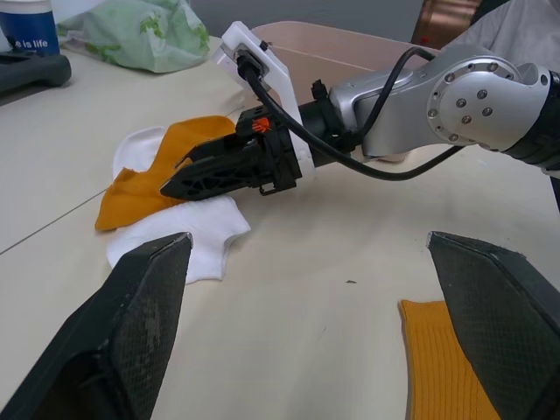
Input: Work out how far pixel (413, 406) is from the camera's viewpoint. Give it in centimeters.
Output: 18.2 centimeters
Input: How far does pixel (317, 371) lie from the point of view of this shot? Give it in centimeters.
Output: 19.6 centimeters
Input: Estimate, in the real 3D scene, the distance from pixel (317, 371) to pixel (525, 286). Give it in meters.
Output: 0.155 meters
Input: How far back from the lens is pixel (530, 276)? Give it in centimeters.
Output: 6.7 centimeters
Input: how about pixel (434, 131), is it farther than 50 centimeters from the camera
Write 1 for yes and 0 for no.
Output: 0
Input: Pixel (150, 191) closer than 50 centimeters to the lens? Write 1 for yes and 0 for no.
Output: 1
